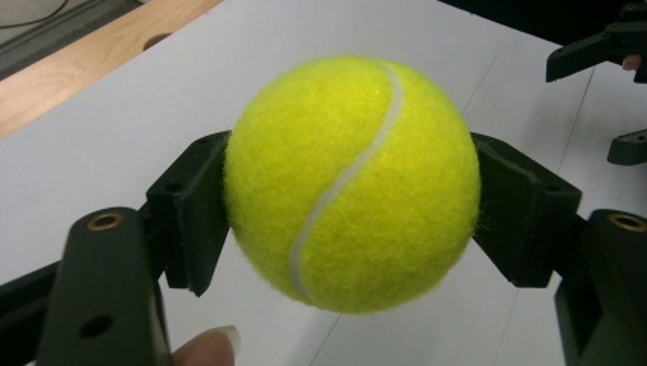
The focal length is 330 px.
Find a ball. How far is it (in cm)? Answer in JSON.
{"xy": [351, 183], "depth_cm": 7.3}
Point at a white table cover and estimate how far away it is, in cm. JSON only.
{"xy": [115, 130], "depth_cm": 27.6}
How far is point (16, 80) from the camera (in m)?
0.335
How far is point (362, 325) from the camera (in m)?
0.207
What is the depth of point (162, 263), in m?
0.079
